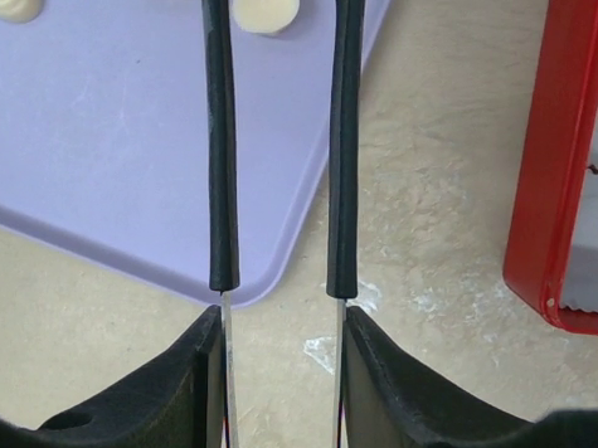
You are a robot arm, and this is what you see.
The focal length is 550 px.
Operator: The lavender tray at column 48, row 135: left or right of the hand?
Robot: Left
Operator: The red box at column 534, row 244 within 300 mm of the fingers' ends? True or false?
Robot: True
Operator: Question for the scene: gripper goes 90 mm ahead in its facing direction — is the lavender tray still beyond it? True or false?
Robot: True
